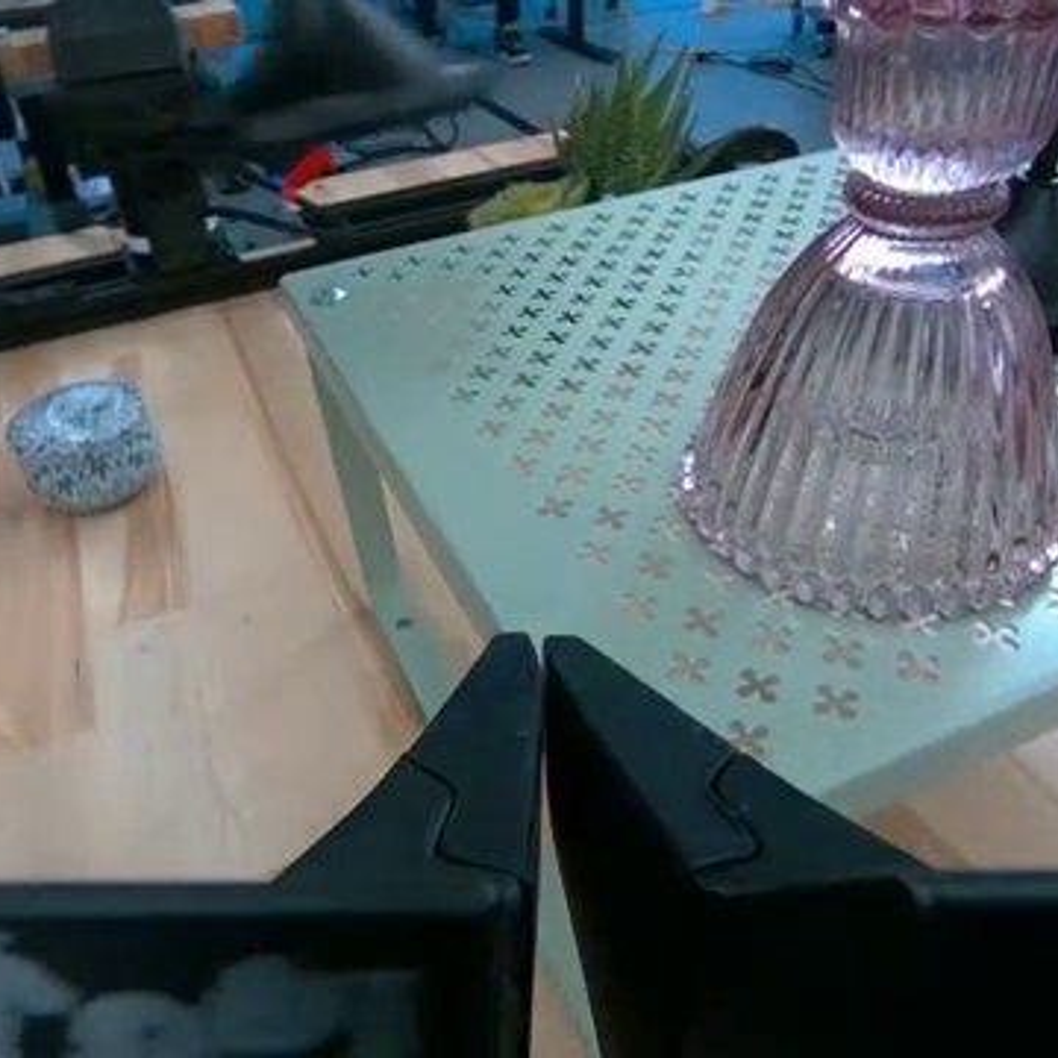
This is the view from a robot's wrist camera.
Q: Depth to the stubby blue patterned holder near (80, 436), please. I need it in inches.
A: About 16.3 inches
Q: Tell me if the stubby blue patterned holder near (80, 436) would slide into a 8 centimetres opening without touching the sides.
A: Yep
